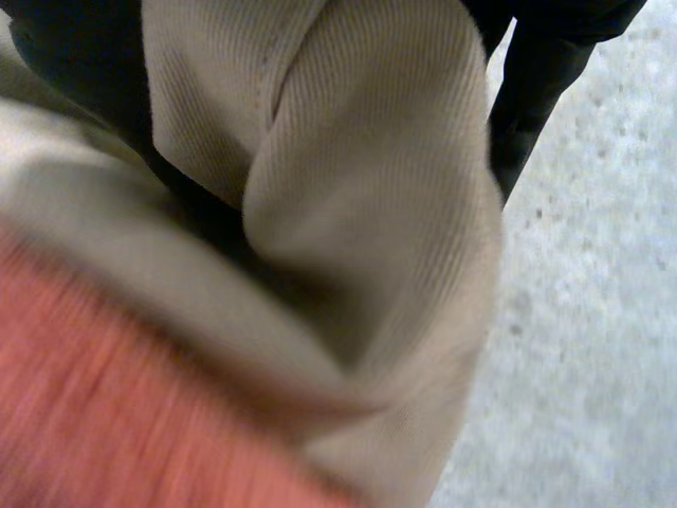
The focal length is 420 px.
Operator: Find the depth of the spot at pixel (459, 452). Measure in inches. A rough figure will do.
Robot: 17
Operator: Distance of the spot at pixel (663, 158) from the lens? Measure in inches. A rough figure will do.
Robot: 19
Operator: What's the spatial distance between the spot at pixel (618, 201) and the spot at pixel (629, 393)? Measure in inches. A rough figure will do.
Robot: 8
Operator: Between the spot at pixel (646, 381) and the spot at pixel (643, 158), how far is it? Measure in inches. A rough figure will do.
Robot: 10
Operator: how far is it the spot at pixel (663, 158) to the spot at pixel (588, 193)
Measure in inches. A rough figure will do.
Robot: 4
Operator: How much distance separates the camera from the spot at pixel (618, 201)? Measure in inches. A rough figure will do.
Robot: 19
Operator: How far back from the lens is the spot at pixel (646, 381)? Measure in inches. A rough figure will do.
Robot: 17
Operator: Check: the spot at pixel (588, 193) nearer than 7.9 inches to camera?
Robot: No
